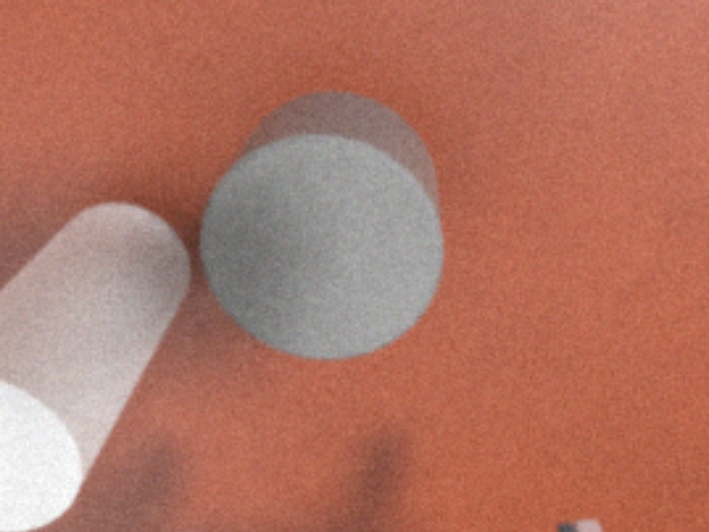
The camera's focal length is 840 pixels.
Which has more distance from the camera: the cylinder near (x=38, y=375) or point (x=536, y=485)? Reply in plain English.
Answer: Point (x=536, y=485) is deeper.
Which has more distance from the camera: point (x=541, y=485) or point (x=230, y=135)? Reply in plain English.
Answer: Point (x=541, y=485) is deeper.
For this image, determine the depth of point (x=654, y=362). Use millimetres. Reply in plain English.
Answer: Roughly 234 mm.
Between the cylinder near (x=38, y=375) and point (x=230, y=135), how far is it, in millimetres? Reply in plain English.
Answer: It's about 86 mm.
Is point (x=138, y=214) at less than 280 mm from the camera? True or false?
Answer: true
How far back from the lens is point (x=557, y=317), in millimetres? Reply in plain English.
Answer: The depth is 230 mm.
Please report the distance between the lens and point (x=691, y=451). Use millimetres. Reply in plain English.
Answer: It's roughly 245 mm from the lens.
